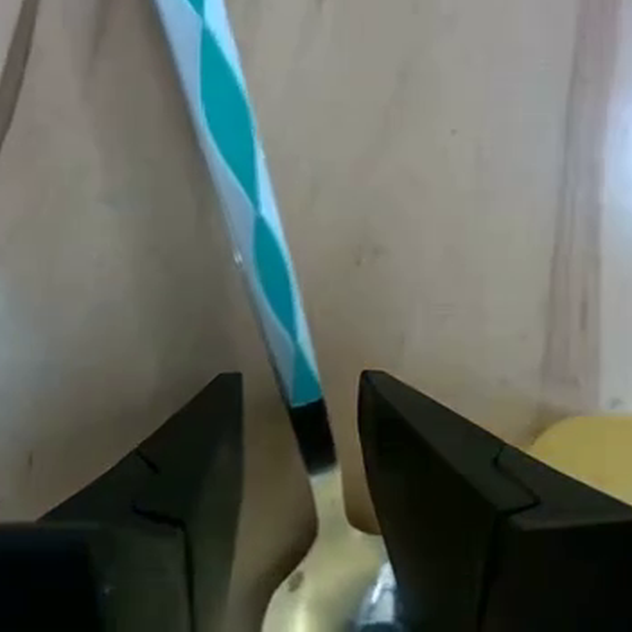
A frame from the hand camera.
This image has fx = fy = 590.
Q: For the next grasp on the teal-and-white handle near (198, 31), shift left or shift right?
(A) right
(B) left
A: (B)
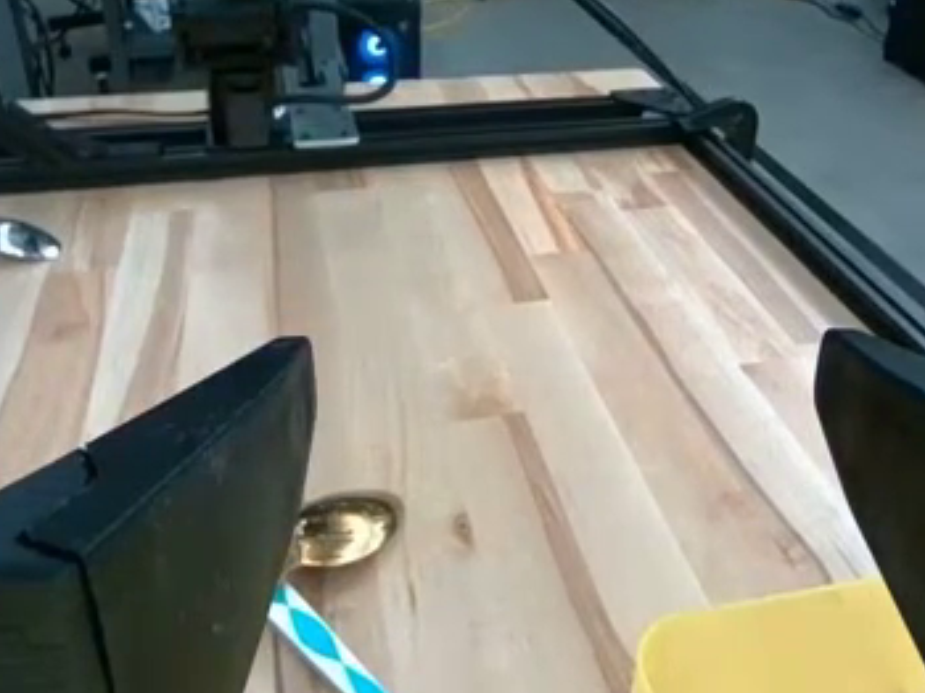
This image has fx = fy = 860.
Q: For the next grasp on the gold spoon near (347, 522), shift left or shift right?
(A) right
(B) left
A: (B)
